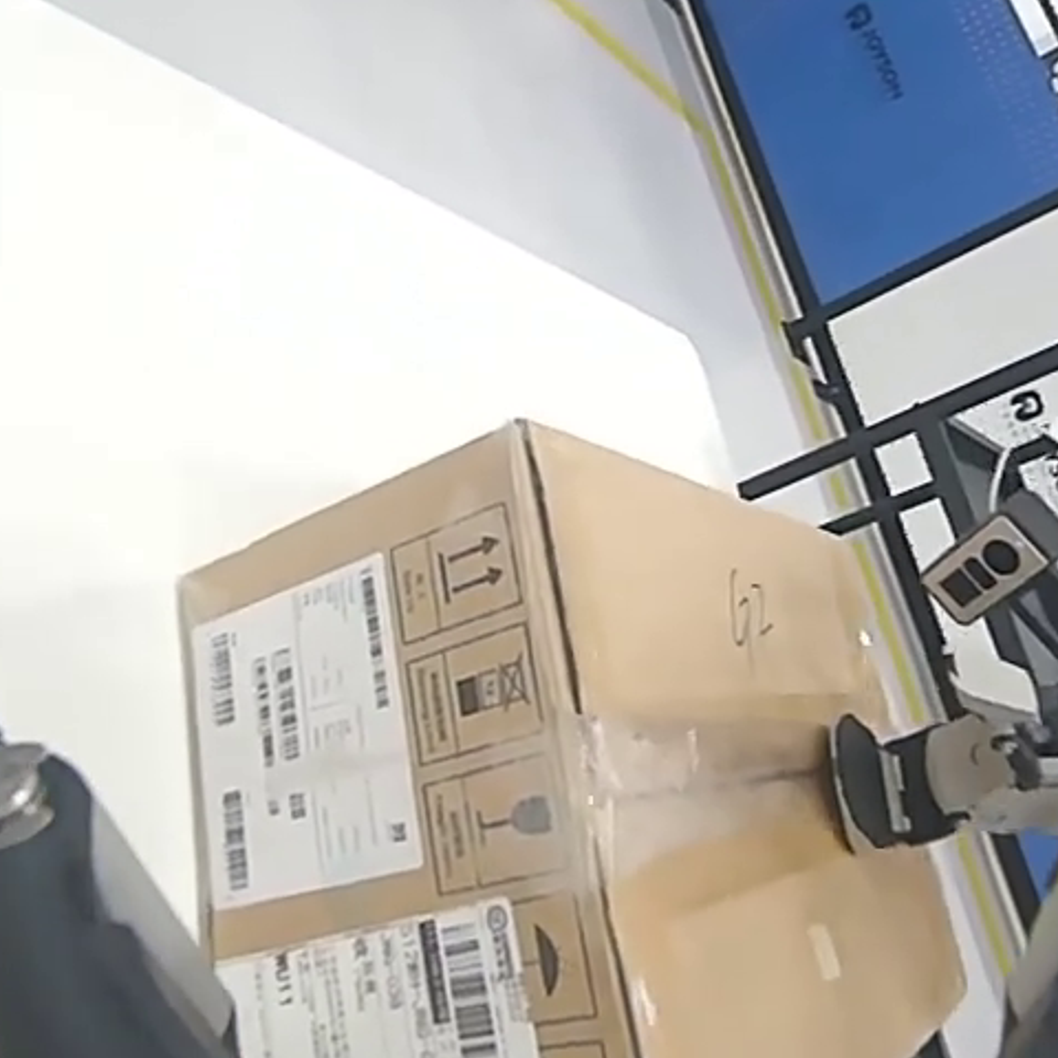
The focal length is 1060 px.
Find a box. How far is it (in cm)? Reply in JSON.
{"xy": [530, 878], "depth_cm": 29.6}
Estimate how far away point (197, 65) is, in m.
1.578
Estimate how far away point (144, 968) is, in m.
0.073
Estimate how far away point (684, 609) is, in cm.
37.8
